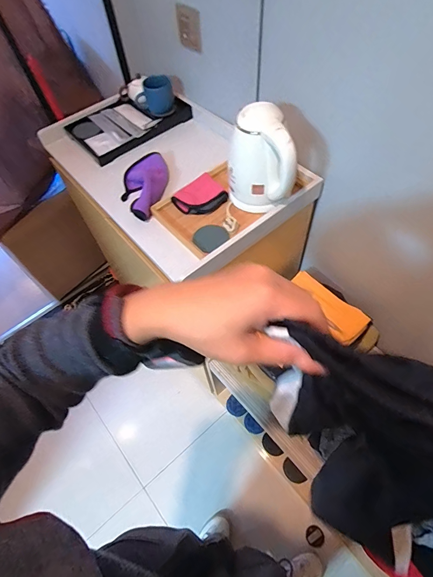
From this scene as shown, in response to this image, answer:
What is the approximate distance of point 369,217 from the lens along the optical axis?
2.587ft

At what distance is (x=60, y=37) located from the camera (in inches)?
47.24

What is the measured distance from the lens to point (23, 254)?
148.1 cm

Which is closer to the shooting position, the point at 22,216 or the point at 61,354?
the point at 61,354

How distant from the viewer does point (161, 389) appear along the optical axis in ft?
4.636

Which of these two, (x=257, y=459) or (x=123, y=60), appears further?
(x=257, y=459)

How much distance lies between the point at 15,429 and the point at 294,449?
797 millimetres

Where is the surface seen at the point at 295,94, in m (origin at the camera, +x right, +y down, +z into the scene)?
(0.182, -0.445, 0.761)

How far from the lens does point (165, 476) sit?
1.241 meters

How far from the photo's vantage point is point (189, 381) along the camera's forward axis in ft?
4.653

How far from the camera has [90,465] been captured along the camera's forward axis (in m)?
1.228

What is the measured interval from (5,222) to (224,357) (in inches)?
60.22

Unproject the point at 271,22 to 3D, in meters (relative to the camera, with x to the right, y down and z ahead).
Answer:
(0.114, -0.550, 0.686)

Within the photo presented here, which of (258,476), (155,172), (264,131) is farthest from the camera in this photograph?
(258,476)

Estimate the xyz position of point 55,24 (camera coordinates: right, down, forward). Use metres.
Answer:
(-0.542, -0.891, 1.121)

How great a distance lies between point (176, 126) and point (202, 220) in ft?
1.357

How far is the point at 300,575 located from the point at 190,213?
110.8 cm

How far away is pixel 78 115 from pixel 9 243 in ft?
2.190

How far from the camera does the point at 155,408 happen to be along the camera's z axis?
1385 mm

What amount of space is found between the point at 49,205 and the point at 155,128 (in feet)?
2.282

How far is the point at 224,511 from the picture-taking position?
45.91 inches

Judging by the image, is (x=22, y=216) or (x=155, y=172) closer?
(x=155, y=172)

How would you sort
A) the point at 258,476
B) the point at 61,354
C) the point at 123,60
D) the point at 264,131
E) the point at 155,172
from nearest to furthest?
the point at 61,354
the point at 264,131
the point at 155,172
the point at 123,60
the point at 258,476
